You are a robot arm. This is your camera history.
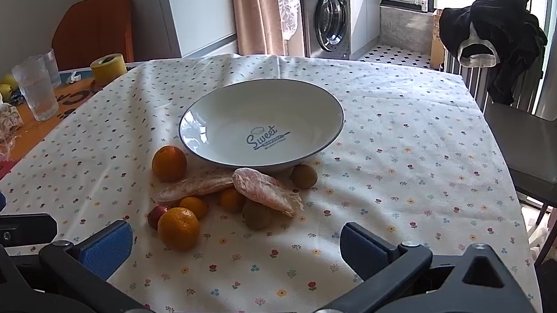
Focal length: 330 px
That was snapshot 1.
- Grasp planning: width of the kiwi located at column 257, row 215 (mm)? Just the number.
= 30
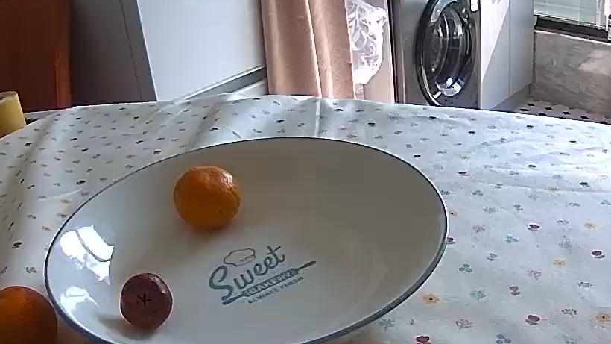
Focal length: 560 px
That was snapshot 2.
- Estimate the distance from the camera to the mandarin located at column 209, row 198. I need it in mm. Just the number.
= 330
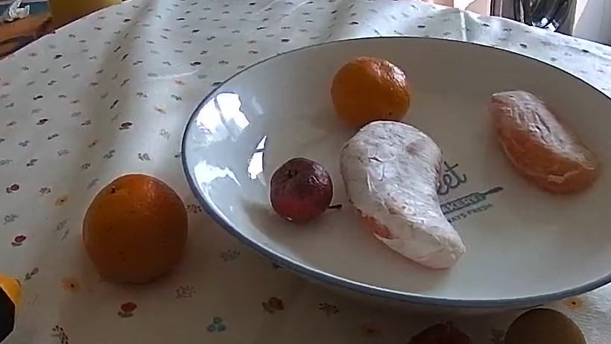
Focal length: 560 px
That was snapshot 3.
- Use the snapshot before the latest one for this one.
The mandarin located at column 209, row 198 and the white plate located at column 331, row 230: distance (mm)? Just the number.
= 75
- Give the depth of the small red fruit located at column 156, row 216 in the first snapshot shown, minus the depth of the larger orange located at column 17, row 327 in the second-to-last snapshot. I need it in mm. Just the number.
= 65
